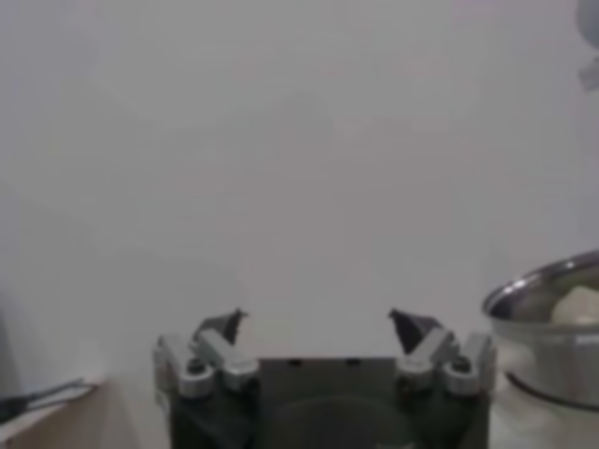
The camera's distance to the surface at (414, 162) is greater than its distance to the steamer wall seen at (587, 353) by 38 cm.
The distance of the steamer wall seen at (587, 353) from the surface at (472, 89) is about 50 cm.
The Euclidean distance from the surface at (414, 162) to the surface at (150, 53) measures 52 cm.
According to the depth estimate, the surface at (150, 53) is 73 cm from the camera.
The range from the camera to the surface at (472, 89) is 69 cm.
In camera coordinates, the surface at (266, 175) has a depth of 72 cm.
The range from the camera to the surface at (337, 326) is 71 cm.
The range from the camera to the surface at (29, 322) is 77 cm.
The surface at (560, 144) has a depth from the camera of 69 cm.
